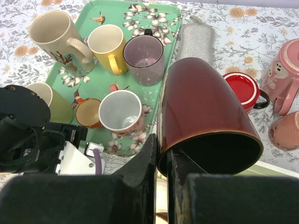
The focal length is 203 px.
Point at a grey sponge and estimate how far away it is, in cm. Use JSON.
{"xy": [196, 37], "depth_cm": 52.6}
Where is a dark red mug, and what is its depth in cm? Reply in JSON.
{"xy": [202, 106], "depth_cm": 11.7}
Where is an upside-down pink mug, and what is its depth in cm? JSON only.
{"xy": [295, 61], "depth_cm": 36.2}
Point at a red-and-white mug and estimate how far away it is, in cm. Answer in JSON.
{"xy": [244, 89], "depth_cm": 38.6}
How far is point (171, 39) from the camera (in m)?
0.551
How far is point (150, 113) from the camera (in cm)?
47.5
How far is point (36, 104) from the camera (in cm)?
23.1
